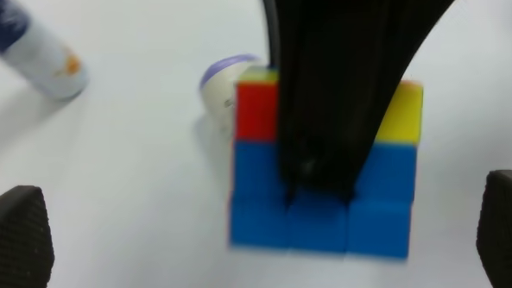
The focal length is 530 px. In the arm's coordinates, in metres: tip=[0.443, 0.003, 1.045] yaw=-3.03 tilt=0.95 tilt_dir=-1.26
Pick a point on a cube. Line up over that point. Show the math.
Cube: pixel (378, 229)
Going straight down, the gripper lands at: (309, 263)
Offset right in the picture ≈ 0.022 m
Offset up in the picture ≈ 0.008 m
Picture right, in the arm's axes = (cos(yaw), sin(yaw)) = (cos(-3.03), sin(-3.03)) = (-0.994, -0.111)
Picture up, in the arm's axes = (-sin(yaw), cos(yaw)) = (0.111, -0.994)
Move = offset right × picture right + offset up × picture up = 0.022 × (-0.994, -0.111) + 0.008 × (0.111, -0.994) = (-0.021, -0.010) m
New position = tip + move = (0.443, 0.003) + (-0.021, -0.010) = (0.422, -0.007) m
Length of the move = √((-0.021)² + (-0.010)²) = 0.023 m
Lined up already (within 0.02 m)? 0.023 ≥ 0.02, so no
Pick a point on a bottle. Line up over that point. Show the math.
Bottle: pixel (2, 25)
Going straight down, the gripper lands at: (309, 263)
Offset right in the picture ≈ -0.216 m
Offset up in the picture ≈ 0.194 m
Picture right, in the arm's axes = (cos(yaw), sin(yaw)) = (cos(-3.03), sin(-3.03)) = (-0.994, -0.111)
Picture up, in the arm's axes = (-sin(yaw), cos(yaw)) = (0.111, -0.994)
Move = offset right × picture right + offset up × picture up = -0.216 × (-0.994, -0.111) + 0.194 × (0.111, -0.994) = (0.236, -0.169) m
New position = tip + move = (0.443, 0.003) + (0.236, -0.169) = (0.679, -0.166) m
Length of the move = √(0.236² + (-0.169)²) = 0.290 m
Lined up already (within 0.02 m)? 0.290 ≥ 0.02, so no
